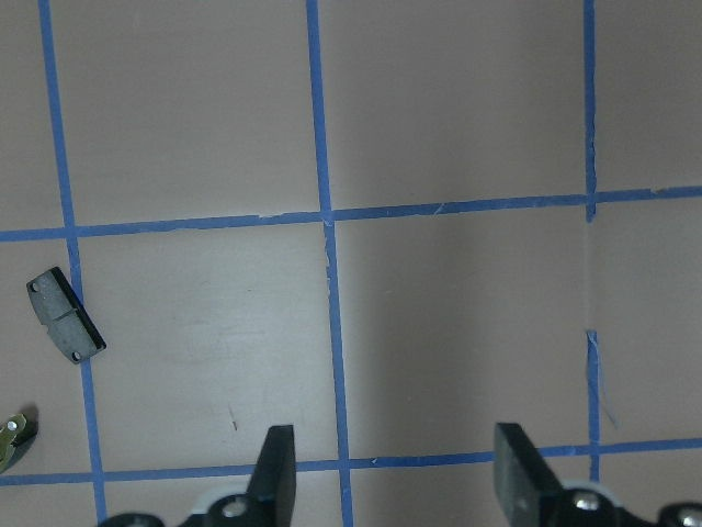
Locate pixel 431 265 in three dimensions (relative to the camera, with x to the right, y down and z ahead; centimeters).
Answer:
(7.2, 0.0, 47.4)

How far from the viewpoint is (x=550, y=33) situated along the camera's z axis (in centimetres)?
45.3

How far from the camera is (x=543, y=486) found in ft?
0.382

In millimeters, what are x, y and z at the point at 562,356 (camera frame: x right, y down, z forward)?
(197, 86, 482)

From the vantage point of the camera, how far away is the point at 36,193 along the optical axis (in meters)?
0.471

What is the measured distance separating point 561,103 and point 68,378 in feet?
1.730

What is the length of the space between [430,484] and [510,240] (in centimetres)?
24.7

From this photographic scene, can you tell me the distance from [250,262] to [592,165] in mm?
327

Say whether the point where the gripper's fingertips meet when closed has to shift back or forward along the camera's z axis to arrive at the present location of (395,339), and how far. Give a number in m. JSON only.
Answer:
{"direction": "forward", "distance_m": 0.321}

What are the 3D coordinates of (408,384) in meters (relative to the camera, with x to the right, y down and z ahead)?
(0.052, 0.114, 0.486)

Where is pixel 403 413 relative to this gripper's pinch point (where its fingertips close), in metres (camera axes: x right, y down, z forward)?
(0.035, 0.084, 0.328)

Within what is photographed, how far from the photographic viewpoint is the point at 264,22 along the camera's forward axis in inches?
17.87

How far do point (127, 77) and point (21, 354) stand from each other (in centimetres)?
28.1

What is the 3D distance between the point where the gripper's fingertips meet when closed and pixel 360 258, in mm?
321

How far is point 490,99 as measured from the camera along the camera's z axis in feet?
1.506

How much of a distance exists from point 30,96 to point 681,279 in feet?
2.049

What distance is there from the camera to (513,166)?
1.524ft

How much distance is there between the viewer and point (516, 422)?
0.489 m

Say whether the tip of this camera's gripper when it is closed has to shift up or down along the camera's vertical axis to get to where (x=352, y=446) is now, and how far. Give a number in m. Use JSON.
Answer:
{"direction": "down", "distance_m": 0.117}

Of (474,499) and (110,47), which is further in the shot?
(474,499)

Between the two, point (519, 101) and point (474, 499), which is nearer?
point (519, 101)

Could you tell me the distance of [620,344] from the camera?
18.92 inches

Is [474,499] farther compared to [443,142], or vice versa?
[474,499]

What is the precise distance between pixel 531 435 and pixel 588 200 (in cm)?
22.9

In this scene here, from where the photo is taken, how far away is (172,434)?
19.40 inches
